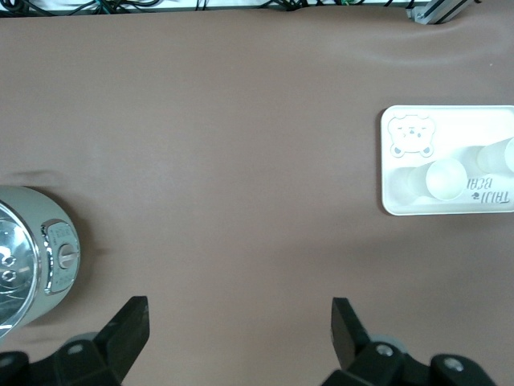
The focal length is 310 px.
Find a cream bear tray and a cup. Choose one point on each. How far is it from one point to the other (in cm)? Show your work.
Cream bear tray: pixel (446, 142), depth ≈ 64.1 cm
Cup: pixel (442, 180), depth ≈ 55.4 cm
Difference in the image plane ≈ 10.3 cm
Depth difference = 64.1 - 55.4 = 8.7 cm
Straight-line distance = √(difference in the image plane² + depth difference²) = √(10.3² + 8.7²) = 13.5 cm
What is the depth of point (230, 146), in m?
0.612
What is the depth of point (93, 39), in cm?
59.3
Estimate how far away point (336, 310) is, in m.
0.140
